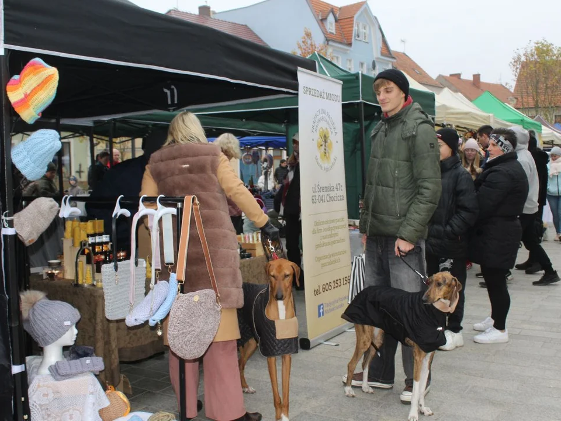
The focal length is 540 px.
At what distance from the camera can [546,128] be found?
18.2m

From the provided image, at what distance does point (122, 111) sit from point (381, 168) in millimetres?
3934

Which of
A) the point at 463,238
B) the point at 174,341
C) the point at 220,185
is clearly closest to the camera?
the point at 174,341

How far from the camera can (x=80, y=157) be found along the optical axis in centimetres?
3433

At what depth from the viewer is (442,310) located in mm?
3193

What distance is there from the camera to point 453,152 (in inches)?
179

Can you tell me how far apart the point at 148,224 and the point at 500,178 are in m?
3.08

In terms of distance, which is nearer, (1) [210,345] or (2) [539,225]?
(1) [210,345]

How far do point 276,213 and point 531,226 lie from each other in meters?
3.61

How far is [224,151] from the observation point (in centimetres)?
533

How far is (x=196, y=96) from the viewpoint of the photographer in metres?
5.45

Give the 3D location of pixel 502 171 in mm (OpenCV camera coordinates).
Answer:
(1880, -330, 4570)

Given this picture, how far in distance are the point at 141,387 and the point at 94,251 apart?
3.50ft

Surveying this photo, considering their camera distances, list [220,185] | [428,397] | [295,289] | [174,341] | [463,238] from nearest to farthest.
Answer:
[174,341]
[220,185]
[428,397]
[463,238]
[295,289]

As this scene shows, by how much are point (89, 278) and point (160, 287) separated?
1379 mm

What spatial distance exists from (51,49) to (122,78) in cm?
223

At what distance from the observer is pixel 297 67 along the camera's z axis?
14.6 feet

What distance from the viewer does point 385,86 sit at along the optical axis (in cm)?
338

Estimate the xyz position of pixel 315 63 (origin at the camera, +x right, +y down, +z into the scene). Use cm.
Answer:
(31, -133, 490)

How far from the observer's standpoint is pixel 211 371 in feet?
9.90

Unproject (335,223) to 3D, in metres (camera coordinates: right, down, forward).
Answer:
(0.50, 0.11, 4.93)

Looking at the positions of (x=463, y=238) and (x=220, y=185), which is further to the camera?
(x=463, y=238)

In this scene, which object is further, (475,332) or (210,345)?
(475,332)
